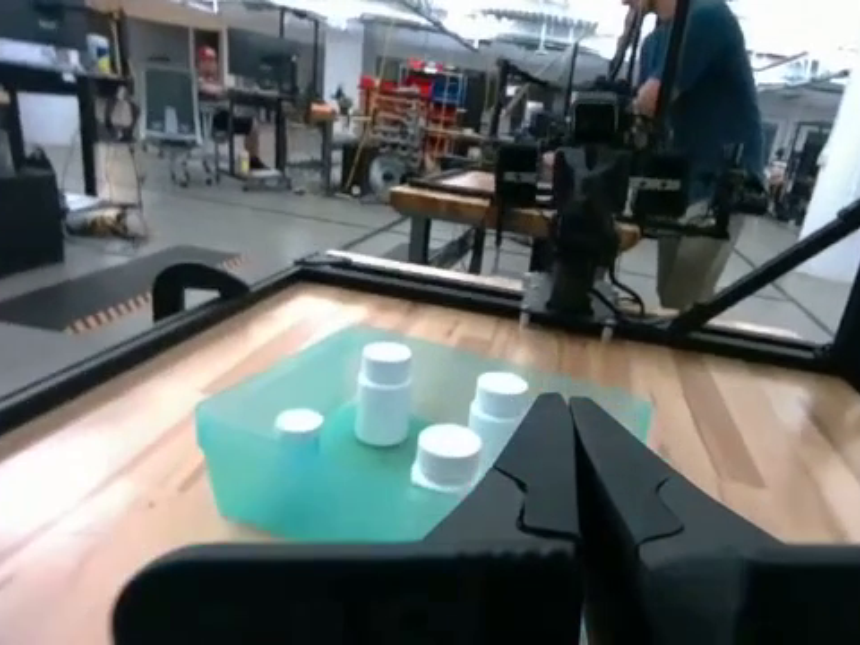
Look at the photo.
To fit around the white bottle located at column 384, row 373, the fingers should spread 1.5 inches.
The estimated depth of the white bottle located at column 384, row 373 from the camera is 16.9 inches.
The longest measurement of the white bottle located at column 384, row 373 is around 3.2 inches.
